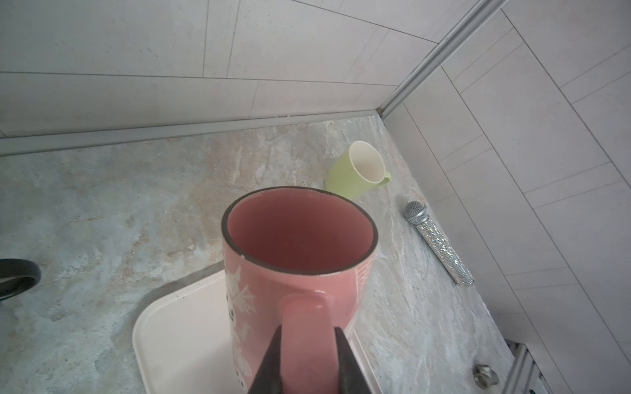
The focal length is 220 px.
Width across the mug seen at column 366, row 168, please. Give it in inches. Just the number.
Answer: 3.0
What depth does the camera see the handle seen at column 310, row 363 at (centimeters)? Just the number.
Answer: 6.8
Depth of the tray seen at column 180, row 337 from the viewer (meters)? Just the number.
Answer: 0.265
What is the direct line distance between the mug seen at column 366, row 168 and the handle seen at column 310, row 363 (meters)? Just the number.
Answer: 0.391
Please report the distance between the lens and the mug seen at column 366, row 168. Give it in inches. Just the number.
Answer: 16.7
